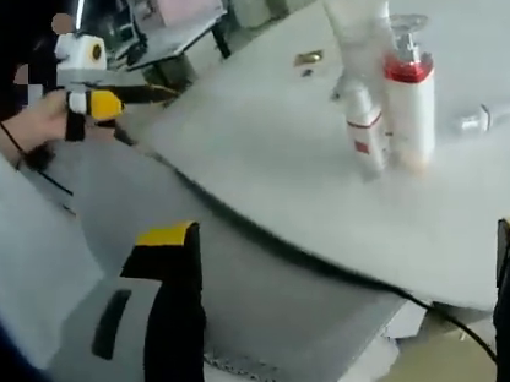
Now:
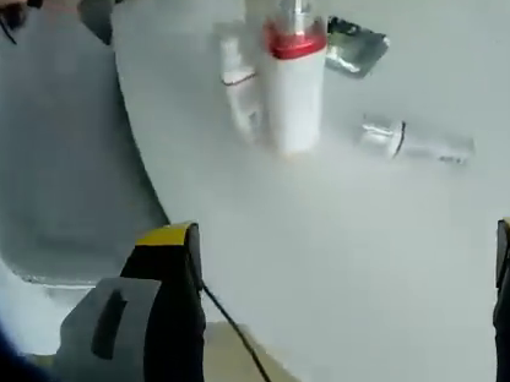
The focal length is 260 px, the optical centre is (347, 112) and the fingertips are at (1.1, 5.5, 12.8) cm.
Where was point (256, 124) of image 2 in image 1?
[386, 152]
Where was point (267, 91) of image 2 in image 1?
[397, 118]
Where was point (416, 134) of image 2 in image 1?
[495, 107]
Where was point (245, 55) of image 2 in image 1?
[372, 97]
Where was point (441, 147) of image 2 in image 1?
out of view
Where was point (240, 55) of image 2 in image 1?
[370, 98]
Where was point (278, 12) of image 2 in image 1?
[398, 52]
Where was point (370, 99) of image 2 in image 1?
[449, 100]
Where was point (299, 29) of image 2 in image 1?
[417, 59]
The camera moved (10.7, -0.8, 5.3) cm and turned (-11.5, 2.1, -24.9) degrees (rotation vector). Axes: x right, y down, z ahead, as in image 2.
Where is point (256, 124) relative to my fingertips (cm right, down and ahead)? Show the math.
Same point in image 1: (386, 152)
Lens distortion: small
With the camera's turn undone = (386, 152) rotated by (11.5, -2.1, 24.9) degrees = (367, 111)
Parallax in x = 367 − 256 = 111 px
Pixels from centre = 367 − 347 = 20 px
Depth = (focal length × move right − pixels from centre × move ahead) ÷ parallax = (260 × 10.7 − 20 × 5.3) ÷ 111 = (2782 − 106) ÷ 111 = 2676 ÷ 111 = 24.1 cm
Right of the camera ≈ -8.7 cm
Down from the camera ≈ 1.2 cm
Offset = (right, down, depth) − fingertips = (-8.7, 1.2, 24.1) − (1.1, 5.5, 12.8) = (-9.8, -4.3, 11.3) cm
Is that point where the fingertips would close? no
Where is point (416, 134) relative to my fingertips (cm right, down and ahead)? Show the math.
Same point in image 1: (495, 107)
Lens distortion: too large to triangulate
Depth ≈ 24.7 cm
Right of the camera ≈ 6.8 cm
Down from the camera ≈ 2.2 cm
Offset = (right, down, depth) − fingertips = (6.8, 2.2, 24.7) − (1.1, 5.5, 12.8) = (5.7, -3.3, 11.9) cm
Is that point where the fingertips would close? no
